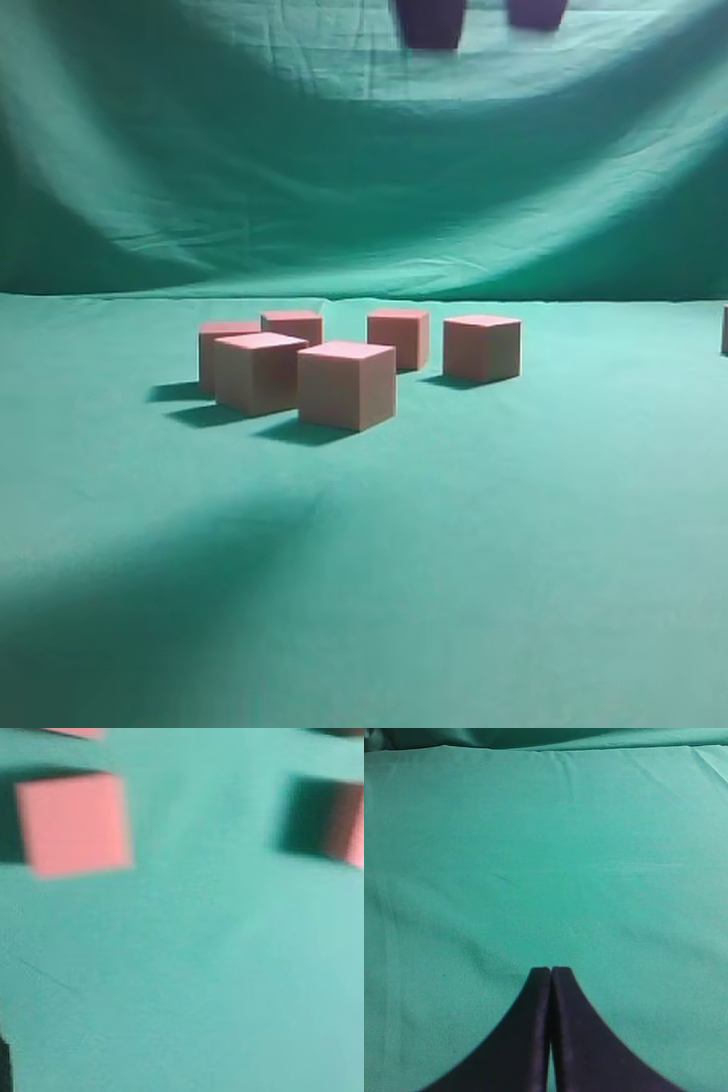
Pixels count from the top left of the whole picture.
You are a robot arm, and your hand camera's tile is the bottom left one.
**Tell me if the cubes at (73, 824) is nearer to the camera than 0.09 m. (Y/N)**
N

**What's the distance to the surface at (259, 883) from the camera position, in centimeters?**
26.8

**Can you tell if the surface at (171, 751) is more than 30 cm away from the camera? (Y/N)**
N

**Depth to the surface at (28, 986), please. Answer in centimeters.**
26.1

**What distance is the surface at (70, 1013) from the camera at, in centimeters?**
26.7

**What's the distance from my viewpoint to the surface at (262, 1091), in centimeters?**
29.5

